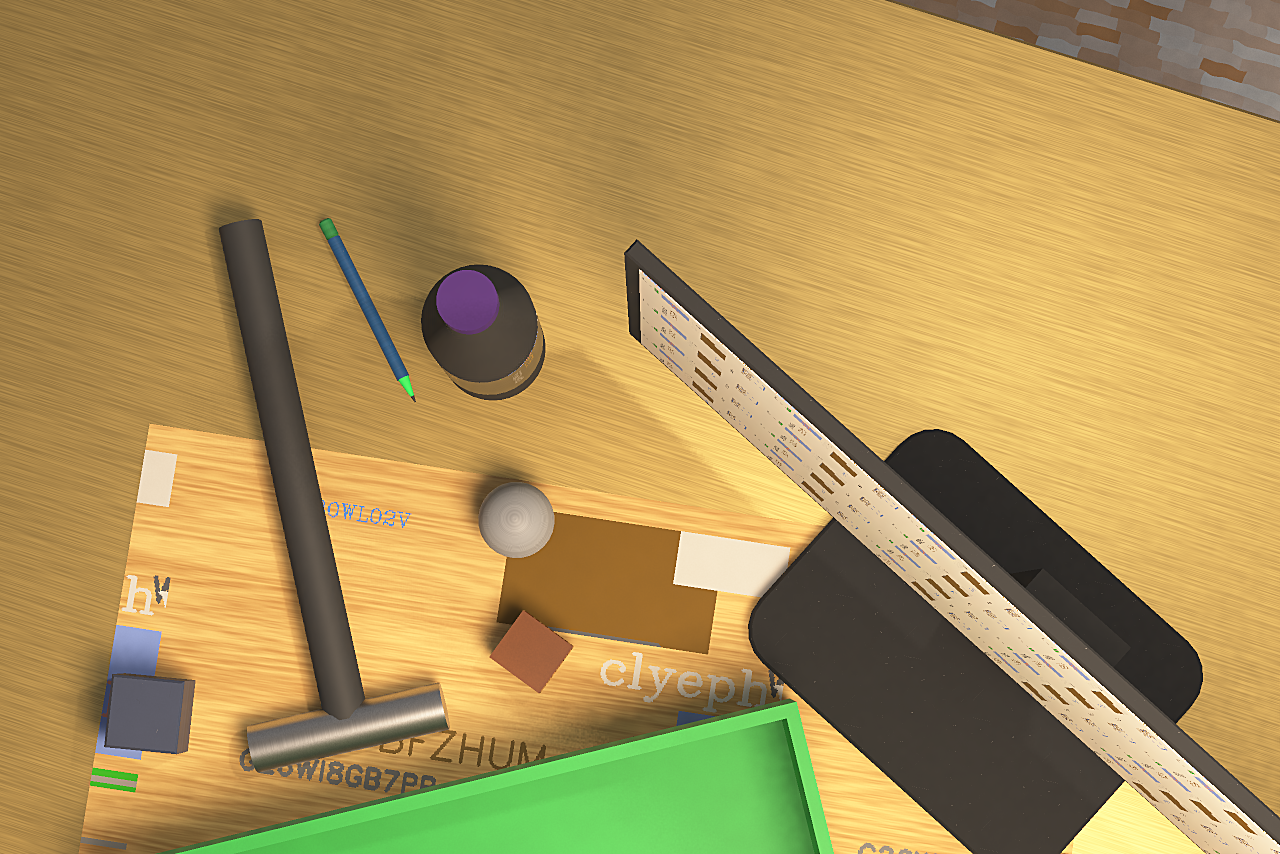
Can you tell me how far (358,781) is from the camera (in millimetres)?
1578

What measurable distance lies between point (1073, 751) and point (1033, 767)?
0.079 ft

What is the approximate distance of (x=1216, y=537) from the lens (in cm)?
158.7

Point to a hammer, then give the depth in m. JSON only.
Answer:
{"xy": [308, 544], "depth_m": 1.562}

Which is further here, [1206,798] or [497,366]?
[497,366]

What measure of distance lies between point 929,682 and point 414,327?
355mm

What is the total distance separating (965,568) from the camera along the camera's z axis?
1192 mm

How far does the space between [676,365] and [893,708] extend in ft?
0.864

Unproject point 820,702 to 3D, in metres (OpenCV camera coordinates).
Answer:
(0.101, 0.155, 1.570)

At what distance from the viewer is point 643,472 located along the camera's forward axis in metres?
1.591

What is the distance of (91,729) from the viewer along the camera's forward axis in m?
1.581

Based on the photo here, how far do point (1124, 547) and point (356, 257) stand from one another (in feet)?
1.535

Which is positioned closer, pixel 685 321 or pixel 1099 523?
pixel 685 321

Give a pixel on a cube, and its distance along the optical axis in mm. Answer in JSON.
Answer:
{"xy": [149, 713], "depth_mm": 1541}

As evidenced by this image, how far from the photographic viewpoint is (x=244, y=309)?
157.4 cm

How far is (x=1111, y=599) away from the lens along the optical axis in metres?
1.574

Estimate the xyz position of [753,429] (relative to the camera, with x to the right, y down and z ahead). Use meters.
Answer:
(0.057, 0.001, 1.407)

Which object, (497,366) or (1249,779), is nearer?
(497,366)

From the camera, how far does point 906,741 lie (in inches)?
61.76
